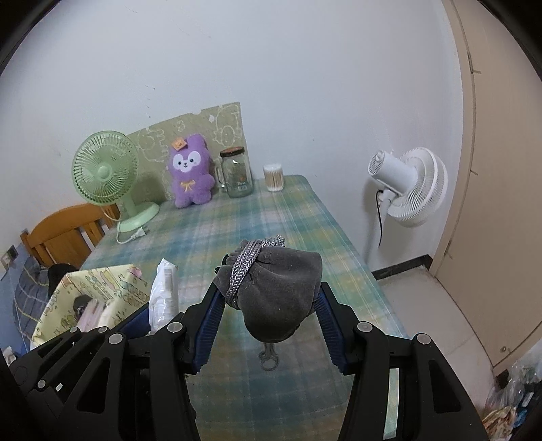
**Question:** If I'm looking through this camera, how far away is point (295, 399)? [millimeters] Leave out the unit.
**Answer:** 170

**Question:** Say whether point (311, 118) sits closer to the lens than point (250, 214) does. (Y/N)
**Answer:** N

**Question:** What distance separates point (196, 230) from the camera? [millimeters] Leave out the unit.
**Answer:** 484

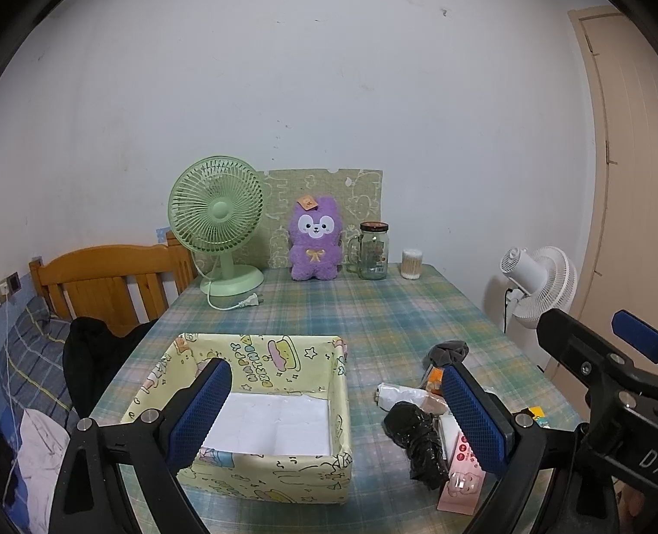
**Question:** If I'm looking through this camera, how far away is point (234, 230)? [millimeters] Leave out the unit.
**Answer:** 539

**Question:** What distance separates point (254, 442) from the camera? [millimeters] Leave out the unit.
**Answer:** 235

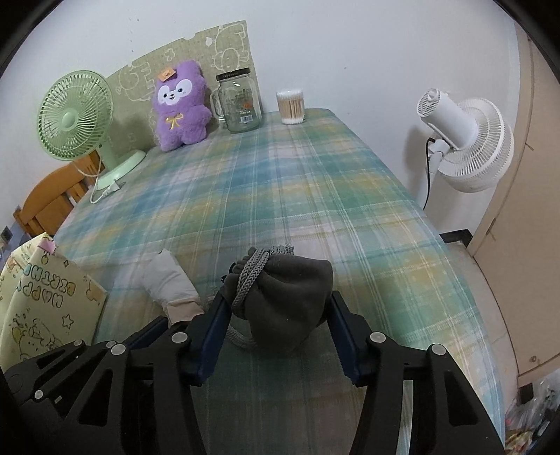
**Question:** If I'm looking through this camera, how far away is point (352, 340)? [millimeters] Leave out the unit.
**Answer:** 74

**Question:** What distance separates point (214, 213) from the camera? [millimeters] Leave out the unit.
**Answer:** 230

